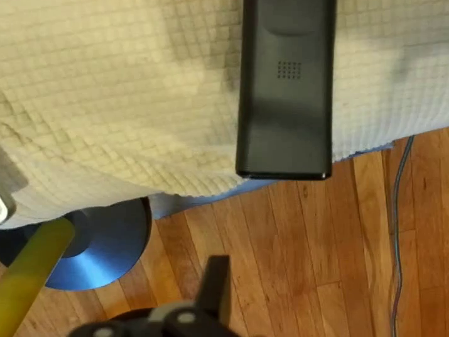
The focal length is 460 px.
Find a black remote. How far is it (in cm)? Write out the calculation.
Location: (287, 91)
Endpoints: (240, 86), (332, 88)
Span in the image = √((332 - 240)² + (88 - 86)²) = 92 px
Actual span ≈ 4.8 cm
Depth = focal length · actual span / span in the image = 460 · 4.8 / 92 = 24.0 cm
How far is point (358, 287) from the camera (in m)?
1.12
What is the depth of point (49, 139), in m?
0.26
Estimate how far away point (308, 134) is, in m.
0.24
